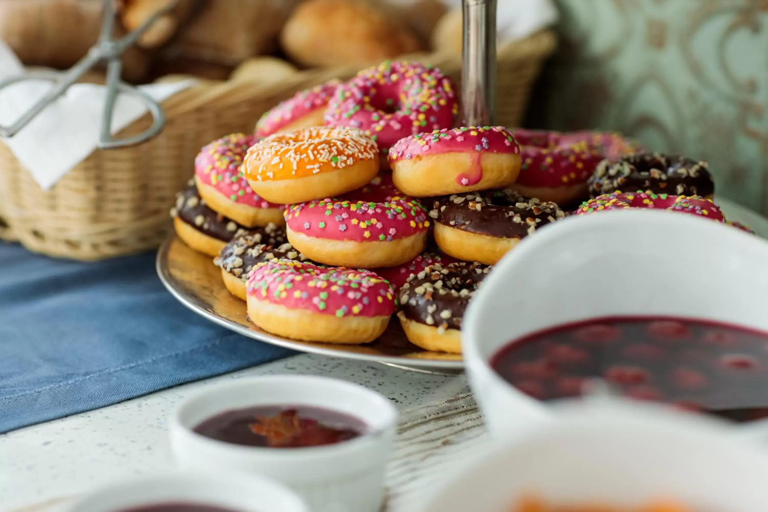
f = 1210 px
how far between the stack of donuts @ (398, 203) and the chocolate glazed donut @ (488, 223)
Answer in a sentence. From the stack of donuts @ (398, 203) to the chocolate glazed donut @ (488, 223) it is 0.053 meters.
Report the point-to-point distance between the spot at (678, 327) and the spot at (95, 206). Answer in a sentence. A straight line from the spot at (678, 327) to the spot at (95, 206) would be 0.459 meters long.
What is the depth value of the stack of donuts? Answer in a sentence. The camera is separated from the stack of donuts by 0.666 meters.
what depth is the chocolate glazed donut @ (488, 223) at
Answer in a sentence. The camera is separated from the chocolate glazed donut @ (488, 223) by 0.645 meters.
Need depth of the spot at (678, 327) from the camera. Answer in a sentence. The spot at (678, 327) sits 0.523 meters from the camera.
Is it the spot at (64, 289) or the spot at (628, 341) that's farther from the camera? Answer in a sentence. Checking the spot at (64, 289) against the spot at (628, 341), the farther from the camera turns out to be the spot at (64, 289).
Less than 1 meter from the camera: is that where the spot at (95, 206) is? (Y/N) Y
